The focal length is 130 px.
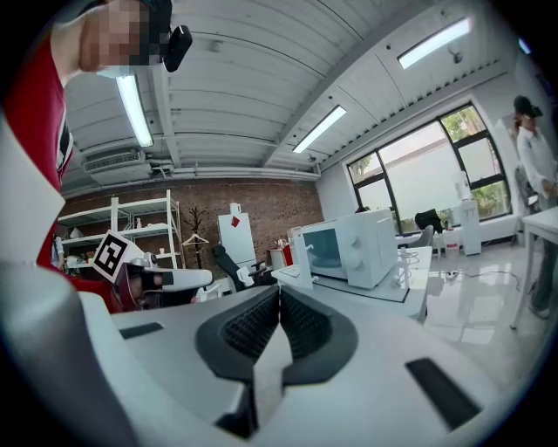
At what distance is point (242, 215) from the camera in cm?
228.0

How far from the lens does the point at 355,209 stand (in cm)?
308.6

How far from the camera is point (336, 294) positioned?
1.268ft

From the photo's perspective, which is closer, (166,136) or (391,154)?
(166,136)

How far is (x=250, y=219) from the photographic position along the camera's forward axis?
2905 mm

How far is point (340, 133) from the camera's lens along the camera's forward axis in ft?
7.865

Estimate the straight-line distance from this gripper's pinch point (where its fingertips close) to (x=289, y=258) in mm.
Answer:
2319

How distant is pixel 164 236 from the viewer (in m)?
2.005

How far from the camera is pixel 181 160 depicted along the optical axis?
7.194ft

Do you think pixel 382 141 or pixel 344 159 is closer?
pixel 382 141

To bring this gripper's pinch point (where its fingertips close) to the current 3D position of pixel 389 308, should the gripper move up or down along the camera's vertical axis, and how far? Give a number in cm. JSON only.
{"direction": "down", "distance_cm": 15.3}

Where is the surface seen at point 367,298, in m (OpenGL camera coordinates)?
(0.252, -0.222, -0.301)

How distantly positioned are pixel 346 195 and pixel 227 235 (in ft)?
9.933

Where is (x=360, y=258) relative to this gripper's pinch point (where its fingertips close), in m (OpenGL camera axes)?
(0.258, -0.066, -0.253)

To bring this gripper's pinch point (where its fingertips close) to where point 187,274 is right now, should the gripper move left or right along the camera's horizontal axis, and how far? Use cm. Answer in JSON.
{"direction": "left", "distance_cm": 12.2}

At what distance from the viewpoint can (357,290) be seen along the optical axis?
36.9 centimetres

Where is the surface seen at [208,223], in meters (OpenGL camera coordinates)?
(-1.416, -0.058, -2.469)

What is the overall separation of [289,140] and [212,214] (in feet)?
7.204

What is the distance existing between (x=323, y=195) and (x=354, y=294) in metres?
3.868

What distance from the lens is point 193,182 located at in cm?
244.2

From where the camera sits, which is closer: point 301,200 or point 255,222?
point 255,222

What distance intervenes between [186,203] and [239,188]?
3.917ft

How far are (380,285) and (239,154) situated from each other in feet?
9.950

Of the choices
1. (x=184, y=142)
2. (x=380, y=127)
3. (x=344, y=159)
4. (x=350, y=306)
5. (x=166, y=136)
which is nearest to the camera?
(x=350, y=306)

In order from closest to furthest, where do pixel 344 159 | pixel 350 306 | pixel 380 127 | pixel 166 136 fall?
1. pixel 350 306
2. pixel 166 136
3. pixel 380 127
4. pixel 344 159

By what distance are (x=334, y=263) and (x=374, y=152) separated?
3501mm

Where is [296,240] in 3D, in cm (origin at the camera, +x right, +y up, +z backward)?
(5.6, -6.4, -40.5)
